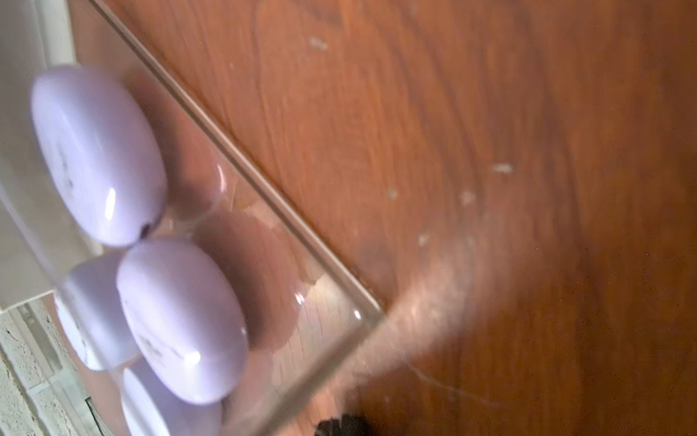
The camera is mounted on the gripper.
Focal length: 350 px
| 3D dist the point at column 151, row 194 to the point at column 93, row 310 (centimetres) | 5.3 |
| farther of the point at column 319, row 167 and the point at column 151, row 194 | point at column 151, row 194 |
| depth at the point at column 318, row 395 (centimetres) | 9.6 |
